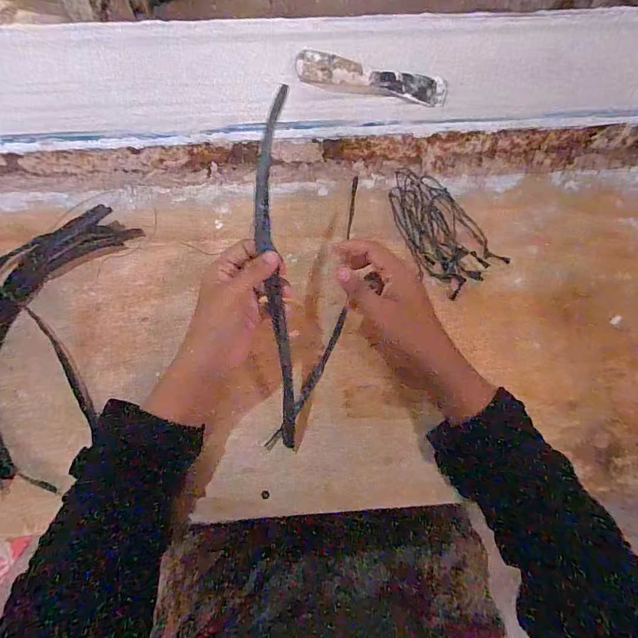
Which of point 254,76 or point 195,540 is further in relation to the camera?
point 254,76

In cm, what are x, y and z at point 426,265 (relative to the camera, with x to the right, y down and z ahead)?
(12.3, -6.1, 46.3)

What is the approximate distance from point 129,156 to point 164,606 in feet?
1.511

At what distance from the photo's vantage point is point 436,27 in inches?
21.53

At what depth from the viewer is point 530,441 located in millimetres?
368

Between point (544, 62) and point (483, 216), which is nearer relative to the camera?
point (483, 216)

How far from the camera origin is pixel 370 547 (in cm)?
37.7

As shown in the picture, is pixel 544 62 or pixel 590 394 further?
pixel 544 62

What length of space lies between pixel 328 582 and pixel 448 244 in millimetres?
369

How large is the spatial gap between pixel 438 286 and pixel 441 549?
261mm

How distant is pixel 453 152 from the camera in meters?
0.508

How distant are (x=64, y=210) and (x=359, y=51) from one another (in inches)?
17.11

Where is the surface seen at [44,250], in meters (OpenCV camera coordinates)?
(-0.305, -0.077, 0.452)

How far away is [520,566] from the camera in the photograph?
343mm

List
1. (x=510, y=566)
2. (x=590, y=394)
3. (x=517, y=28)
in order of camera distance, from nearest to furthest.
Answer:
1. (x=510, y=566)
2. (x=590, y=394)
3. (x=517, y=28)

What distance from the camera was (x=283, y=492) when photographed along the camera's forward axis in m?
0.382

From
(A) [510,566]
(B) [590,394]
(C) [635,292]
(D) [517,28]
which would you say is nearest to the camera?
(A) [510,566]

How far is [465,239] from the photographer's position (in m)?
0.475

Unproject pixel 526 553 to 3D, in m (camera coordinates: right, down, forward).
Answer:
(0.176, 0.198, 0.344)

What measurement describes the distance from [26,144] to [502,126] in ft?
1.734

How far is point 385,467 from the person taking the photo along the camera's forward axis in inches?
15.44

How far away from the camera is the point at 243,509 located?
372 mm

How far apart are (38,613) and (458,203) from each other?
0.558 meters
